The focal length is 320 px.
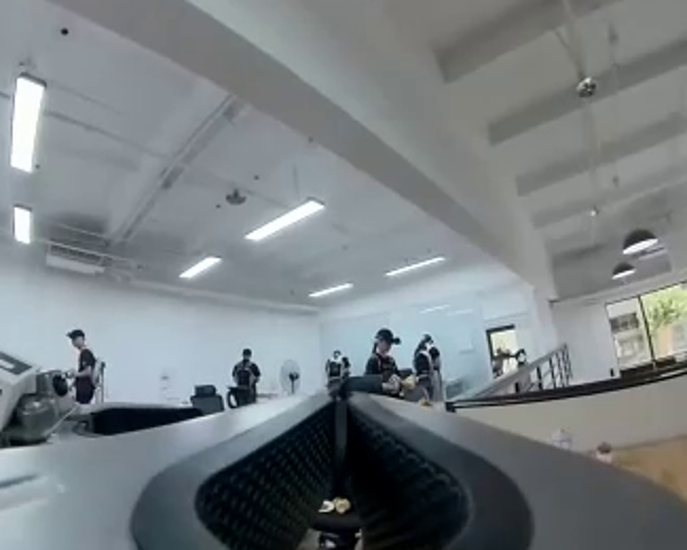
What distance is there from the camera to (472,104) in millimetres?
3145

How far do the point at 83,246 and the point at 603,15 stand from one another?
767.0cm

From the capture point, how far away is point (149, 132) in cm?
276.5

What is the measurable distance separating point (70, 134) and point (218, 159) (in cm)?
169.9

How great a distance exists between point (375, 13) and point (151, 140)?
8.340 feet

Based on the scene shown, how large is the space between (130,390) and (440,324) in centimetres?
593.1

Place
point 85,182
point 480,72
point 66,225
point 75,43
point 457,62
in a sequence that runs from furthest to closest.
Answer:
1. point 66,225
2. point 85,182
3. point 480,72
4. point 457,62
5. point 75,43

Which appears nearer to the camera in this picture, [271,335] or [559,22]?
[559,22]

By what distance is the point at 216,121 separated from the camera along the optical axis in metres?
2.689

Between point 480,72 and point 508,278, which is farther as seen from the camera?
point 508,278

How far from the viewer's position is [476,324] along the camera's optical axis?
5.863 meters

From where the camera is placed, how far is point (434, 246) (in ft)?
21.974

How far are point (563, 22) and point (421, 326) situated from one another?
5.458 metres

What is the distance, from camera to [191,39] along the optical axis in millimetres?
777

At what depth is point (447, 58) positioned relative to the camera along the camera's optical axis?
2.464 metres

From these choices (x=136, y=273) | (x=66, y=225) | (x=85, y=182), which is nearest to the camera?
(x=85, y=182)

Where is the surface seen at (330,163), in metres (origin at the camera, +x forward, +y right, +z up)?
(3.842, -0.162, 1.389)

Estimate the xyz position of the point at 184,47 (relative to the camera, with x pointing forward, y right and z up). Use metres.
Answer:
(0.804, -0.507, 0.709)

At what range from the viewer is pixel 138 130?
271.5 centimetres

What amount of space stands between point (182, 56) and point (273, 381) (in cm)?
672.7

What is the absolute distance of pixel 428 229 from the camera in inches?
240.13

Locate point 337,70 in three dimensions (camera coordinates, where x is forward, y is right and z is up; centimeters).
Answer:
(117.8, -2.8, 84.9)

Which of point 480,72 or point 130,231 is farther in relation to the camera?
point 130,231
